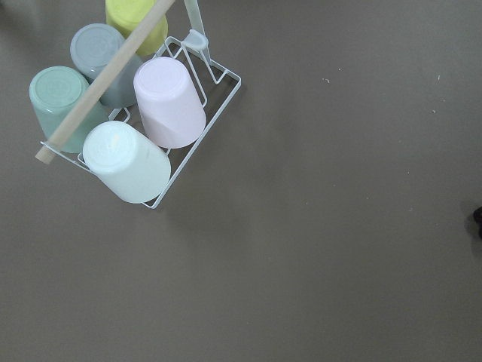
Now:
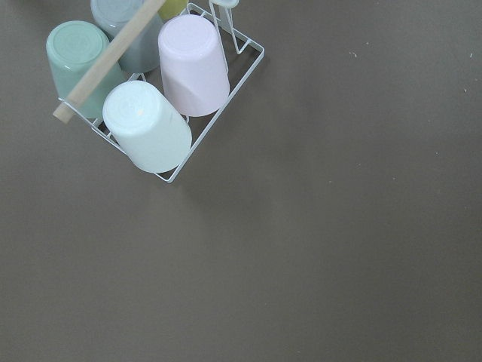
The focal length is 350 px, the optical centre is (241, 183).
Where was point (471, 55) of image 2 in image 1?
[438, 77]
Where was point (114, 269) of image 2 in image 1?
[103, 294]
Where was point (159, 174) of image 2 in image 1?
[142, 203]
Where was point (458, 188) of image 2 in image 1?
[429, 206]
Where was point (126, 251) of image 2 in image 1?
[114, 276]
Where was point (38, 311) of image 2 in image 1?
[31, 337]
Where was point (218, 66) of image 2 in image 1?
[192, 103]
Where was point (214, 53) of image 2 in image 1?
[187, 92]
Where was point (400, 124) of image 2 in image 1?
[372, 145]
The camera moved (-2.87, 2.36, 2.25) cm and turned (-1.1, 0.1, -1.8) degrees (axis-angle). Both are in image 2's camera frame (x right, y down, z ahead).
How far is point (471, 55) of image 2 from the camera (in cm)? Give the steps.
In image 1: (438, 77)
Lens distortion: small
Corrected for the turn = (438, 77) rotated by (1.1, -0.1, 1.8) degrees = (442, 76)
Disparity in x = 442 - 471 = -29 px
Pixels from centre = 442 - 241 = 201 px
Depth = (focal length · move right - pixels from centre · move ahead) / disparity = (350 · (-2.87) - 201 · 2.25) / (-29) = (-1004.5 - 452.25) / (-29) = -1456.75 / (-29) = 50.2 cm
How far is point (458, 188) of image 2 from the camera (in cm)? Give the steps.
In image 1: (429, 206)
Lens distortion: small
Corrected for the turn = (429, 206) rotated by (1.1, -0.1, 1.8) degrees = (427, 205)
Disparity in x = 427 - 458 = -31 px
Pixels from centre = 427 - 241 = 186 px
Depth = (focal length · move right - pixels from centre · move ahead) / disparity = (350 · (-2.87) - 186 · 2.25) / (-31) = (-1004.5 - 418.5) / (-31) = -1423 / (-31) = 45.9 cm
